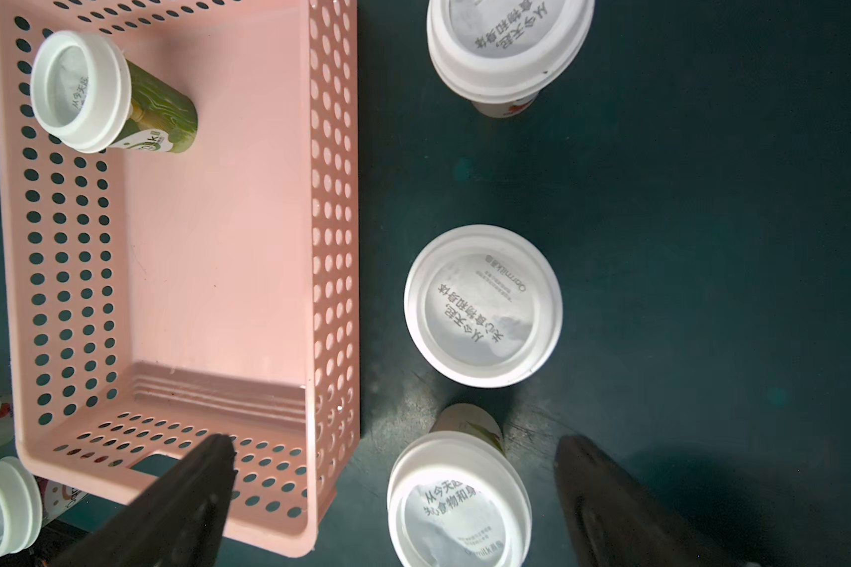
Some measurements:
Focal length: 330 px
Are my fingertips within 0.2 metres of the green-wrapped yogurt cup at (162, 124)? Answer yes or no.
No
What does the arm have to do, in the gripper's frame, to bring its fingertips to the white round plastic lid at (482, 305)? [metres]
0.045 right, 0.002 up and 0.072 forward
